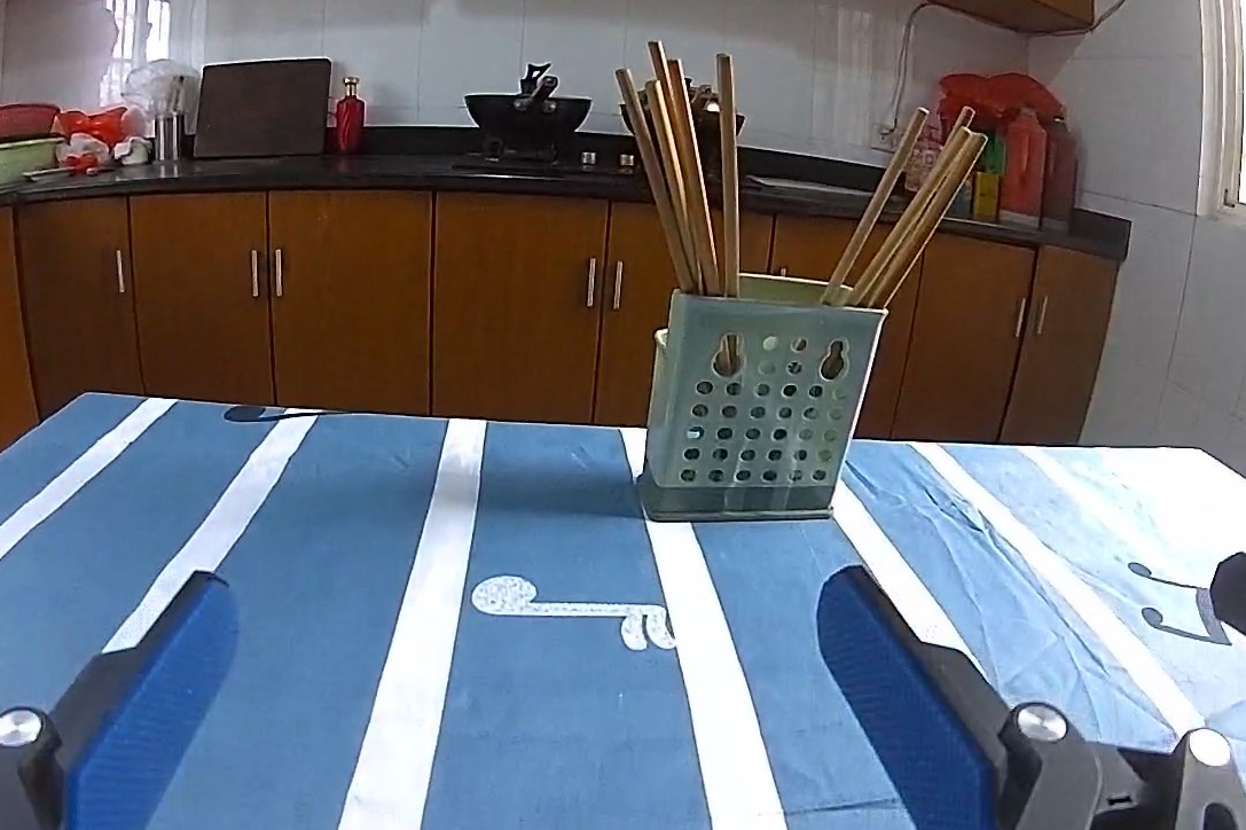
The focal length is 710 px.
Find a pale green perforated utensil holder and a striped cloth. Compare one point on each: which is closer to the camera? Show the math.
Pale green perforated utensil holder: pixel (746, 445), depth ≈ 41.9 cm
Striped cloth: pixel (530, 807), depth ≈ 22.5 cm
Comparison: 22.5 < 41.9
Answer: striped cloth
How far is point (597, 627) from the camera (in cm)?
33.1
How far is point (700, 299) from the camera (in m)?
0.375
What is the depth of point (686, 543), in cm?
40.6
